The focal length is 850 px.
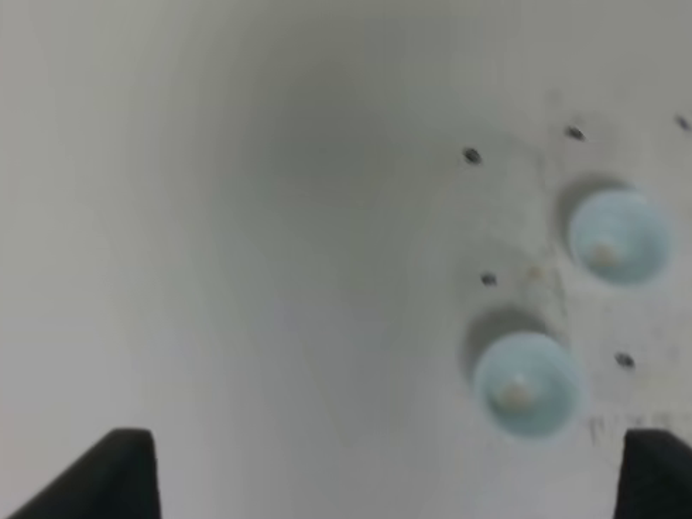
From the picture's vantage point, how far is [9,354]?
479 mm

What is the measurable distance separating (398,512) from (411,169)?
196 millimetres

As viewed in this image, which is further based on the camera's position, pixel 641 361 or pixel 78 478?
pixel 641 361

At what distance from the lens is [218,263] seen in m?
0.49

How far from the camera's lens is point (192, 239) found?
0.50 meters

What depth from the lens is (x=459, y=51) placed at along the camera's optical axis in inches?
20.83

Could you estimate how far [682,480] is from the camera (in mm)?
102

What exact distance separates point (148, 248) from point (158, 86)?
0.10 meters

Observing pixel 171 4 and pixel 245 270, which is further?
pixel 171 4

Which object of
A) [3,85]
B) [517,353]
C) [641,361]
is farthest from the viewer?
[3,85]

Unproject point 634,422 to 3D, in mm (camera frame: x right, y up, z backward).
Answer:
(161, -91, -475)

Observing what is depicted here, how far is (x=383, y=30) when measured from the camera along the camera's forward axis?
1.744 feet

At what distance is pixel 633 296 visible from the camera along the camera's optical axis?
19.44 inches

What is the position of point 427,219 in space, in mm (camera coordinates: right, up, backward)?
(48, 24, -503)

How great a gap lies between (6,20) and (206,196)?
165 mm

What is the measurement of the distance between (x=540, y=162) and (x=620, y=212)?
0.06m

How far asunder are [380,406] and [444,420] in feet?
0.12

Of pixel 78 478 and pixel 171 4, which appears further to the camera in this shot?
pixel 171 4

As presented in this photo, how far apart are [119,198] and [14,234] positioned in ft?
0.20

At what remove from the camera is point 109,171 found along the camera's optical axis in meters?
0.51

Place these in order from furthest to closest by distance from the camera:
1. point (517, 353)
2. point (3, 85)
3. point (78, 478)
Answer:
1. point (3, 85)
2. point (517, 353)
3. point (78, 478)

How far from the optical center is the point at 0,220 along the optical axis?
1.633ft

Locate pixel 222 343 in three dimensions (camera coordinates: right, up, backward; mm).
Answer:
(-69, -47, -483)
